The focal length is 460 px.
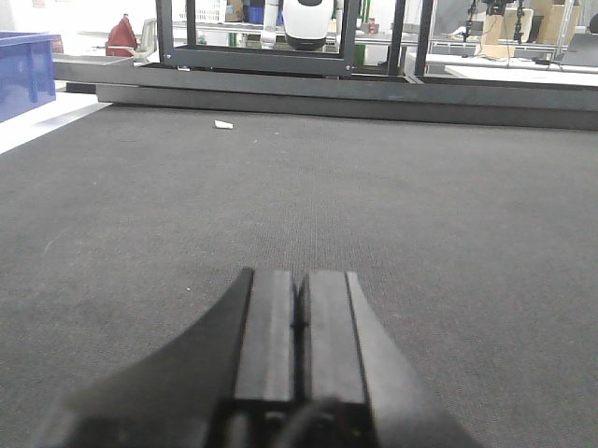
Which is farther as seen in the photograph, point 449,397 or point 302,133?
point 302,133

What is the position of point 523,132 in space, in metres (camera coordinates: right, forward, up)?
(0.461, 0.917, 0.137)

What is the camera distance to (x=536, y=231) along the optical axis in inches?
19.84

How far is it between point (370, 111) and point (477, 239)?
21.26 inches

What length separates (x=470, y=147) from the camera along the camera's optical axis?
799 mm

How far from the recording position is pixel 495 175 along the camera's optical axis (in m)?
0.676

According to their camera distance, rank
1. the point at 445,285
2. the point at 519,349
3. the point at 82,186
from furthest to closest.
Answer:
1. the point at 82,186
2. the point at 445,285
3. the point at 519,349

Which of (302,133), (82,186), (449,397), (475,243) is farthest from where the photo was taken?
(302,133)

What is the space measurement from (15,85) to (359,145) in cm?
63.2

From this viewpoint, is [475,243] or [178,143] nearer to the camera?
[475,243]

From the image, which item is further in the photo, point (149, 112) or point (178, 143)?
point (149, 112)

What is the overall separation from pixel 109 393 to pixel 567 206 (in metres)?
0.627

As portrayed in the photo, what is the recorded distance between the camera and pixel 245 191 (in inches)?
22.30

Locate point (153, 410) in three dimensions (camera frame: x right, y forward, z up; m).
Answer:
(-0.018, 0.062, -0.028)

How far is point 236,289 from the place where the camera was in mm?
106

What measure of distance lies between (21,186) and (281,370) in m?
0.568

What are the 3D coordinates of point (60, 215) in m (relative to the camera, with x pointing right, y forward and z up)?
(-0.238, 0.480, -0.014)

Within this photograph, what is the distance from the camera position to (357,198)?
0.566 metres

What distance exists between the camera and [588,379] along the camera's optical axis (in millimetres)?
295

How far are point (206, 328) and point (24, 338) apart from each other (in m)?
0.273

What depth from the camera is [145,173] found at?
1.997 feet

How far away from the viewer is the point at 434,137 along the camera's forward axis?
0.855 m

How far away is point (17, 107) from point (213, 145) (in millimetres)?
409
